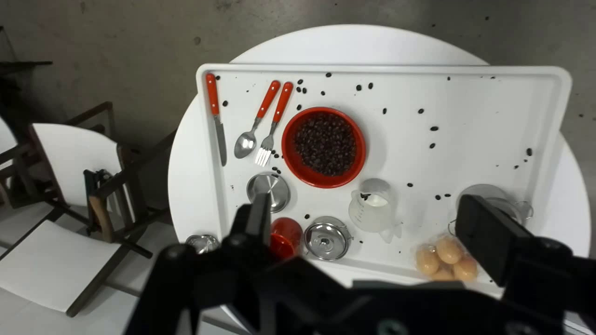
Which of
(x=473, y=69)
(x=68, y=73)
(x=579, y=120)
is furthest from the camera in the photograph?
(x=68, y=73)

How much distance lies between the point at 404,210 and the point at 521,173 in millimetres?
218

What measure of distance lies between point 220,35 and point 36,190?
3.704ft

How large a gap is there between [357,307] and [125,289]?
1.681 m

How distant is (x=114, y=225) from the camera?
1433mm

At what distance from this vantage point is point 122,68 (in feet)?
5.852

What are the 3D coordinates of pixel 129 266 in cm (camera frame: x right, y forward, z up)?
(-78.8, 160.1, -46.3)

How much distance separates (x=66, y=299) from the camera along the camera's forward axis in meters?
1.309

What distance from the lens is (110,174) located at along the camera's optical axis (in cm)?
145.0

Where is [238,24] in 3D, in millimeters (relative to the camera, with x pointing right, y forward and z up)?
(-260, 1509, 636)

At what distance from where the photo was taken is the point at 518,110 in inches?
22.68

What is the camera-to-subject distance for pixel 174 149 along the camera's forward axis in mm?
857

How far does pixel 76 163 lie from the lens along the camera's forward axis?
58.60 inches

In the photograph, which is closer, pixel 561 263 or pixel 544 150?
pixel 561 263

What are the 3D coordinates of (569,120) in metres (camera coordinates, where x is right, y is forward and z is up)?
(1.050, 1.319, 0.183)

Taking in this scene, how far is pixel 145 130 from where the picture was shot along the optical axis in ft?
6.274

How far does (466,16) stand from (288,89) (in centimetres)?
98.5

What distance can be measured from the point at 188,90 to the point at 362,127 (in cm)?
129.0

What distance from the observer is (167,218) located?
77.76 inches

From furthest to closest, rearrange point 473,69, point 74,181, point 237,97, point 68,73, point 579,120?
point 68,73 > point 74,181 > point 579,120 > point 237,97 > point 473,69

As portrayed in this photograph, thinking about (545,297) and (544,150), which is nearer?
(545,297)

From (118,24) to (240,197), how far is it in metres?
1.373

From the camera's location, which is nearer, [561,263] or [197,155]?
[561,263]
